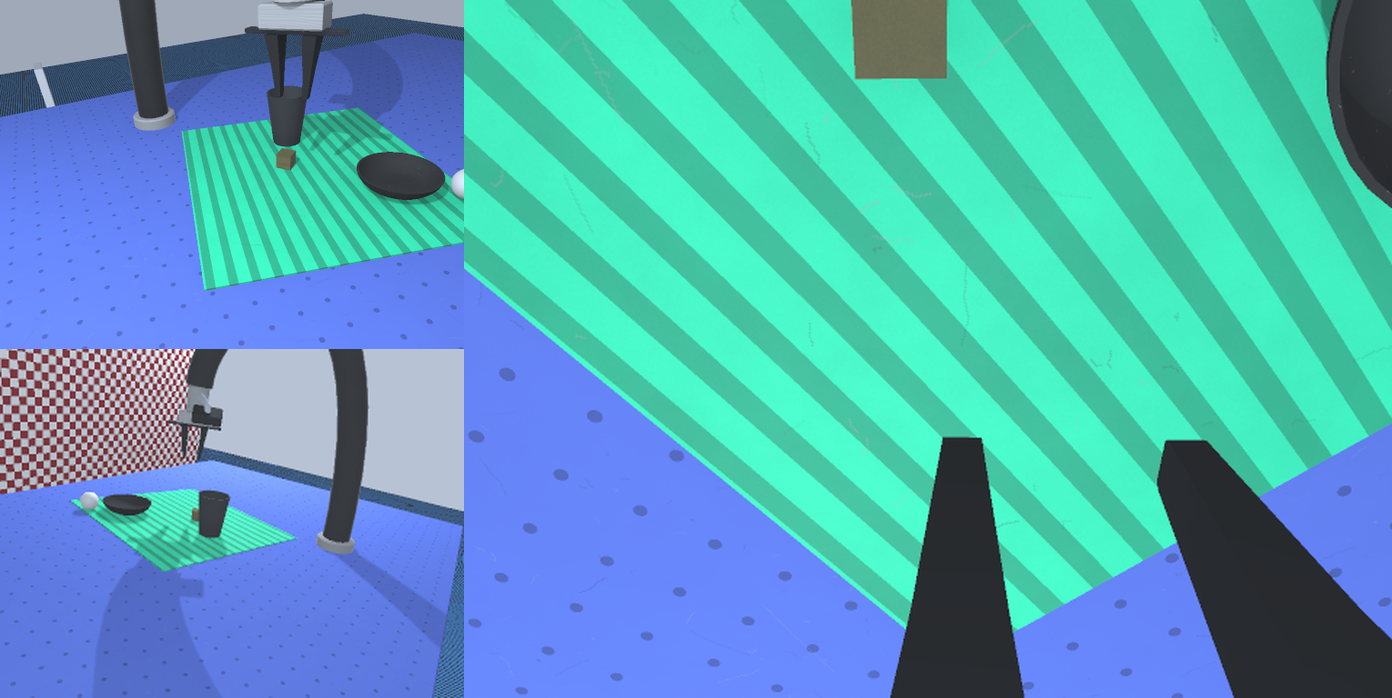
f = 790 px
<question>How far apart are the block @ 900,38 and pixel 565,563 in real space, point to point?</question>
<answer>26.0 cm</answer>
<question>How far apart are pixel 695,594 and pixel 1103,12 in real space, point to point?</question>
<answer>28.2 cm</answer>
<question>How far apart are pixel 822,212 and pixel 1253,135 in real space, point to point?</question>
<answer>13.9 cm</answer>
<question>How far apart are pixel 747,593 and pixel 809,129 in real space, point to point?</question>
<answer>20.7 cm</answer>
